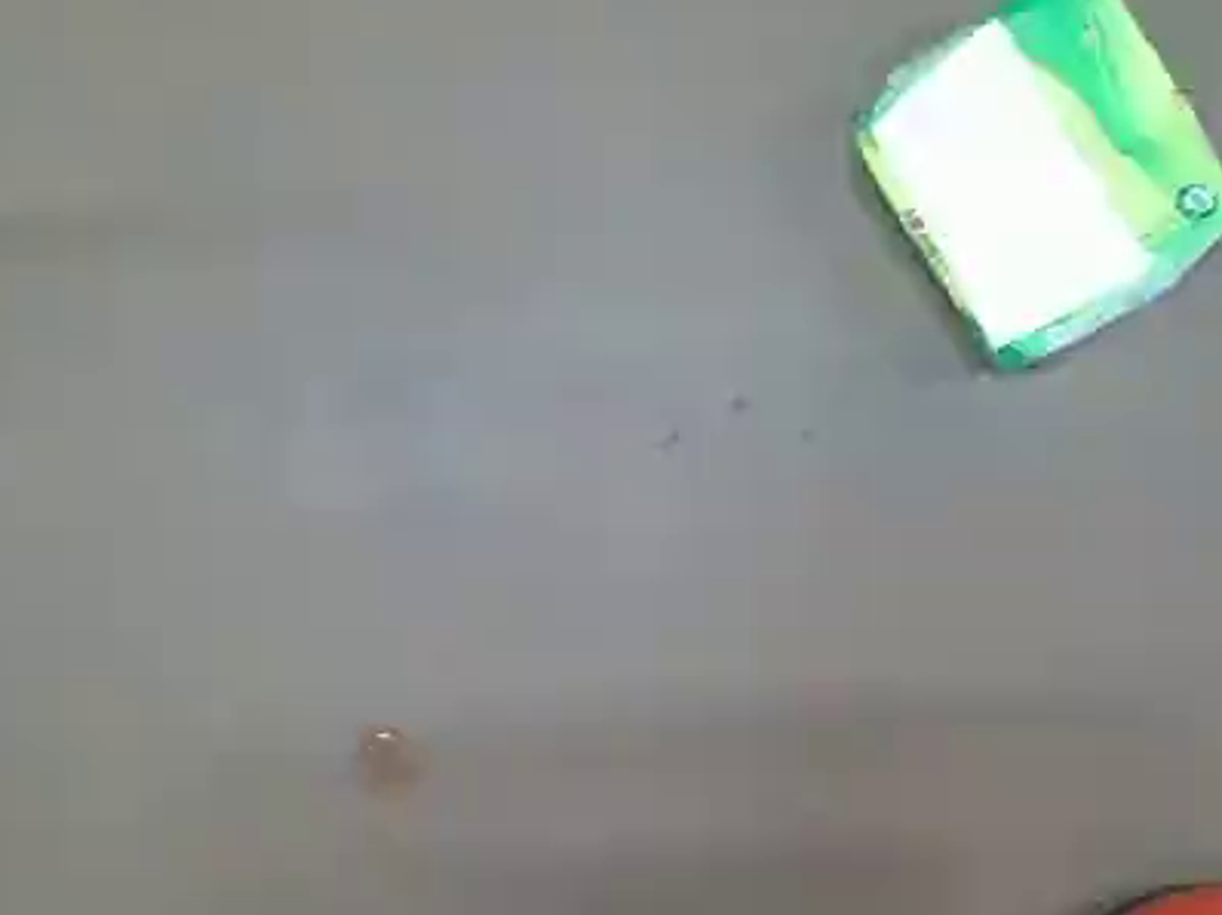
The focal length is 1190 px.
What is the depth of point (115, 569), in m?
0.560
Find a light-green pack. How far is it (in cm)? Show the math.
Position in the image: (1036, 148)
Edge pixels: (961, 32), (1138, 305)
Span in the image = √((1138 - 961)² + (305 - 32)²) = 325 px
Actual span ≈ 12.8 cm
Depth = focal length × actual span / span in the image = 1190 × 12.8 / 325 = 46.9 cm
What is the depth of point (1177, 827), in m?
0.552
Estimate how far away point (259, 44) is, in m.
0.534
